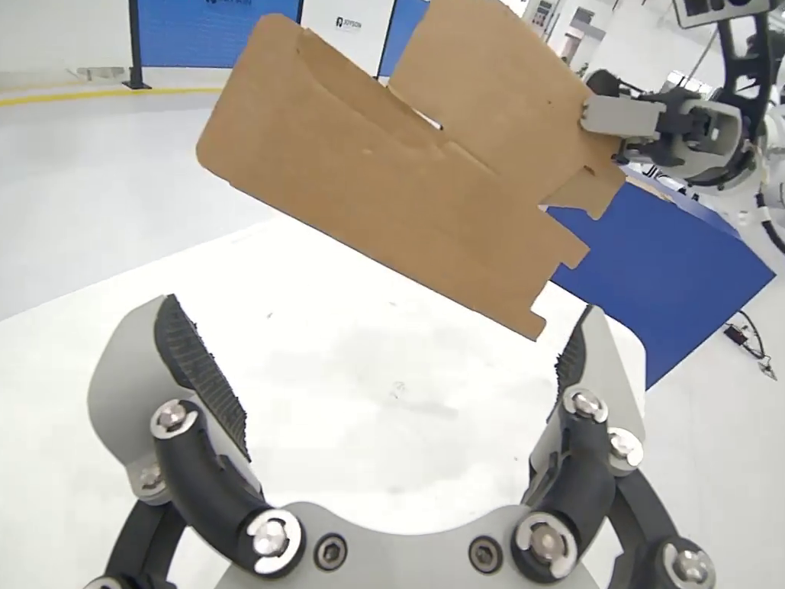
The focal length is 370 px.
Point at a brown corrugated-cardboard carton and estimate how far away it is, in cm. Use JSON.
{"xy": [304, 131], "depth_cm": 17.2}
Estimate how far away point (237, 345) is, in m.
0.370
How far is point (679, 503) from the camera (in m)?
1.316
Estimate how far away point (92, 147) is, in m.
1.773
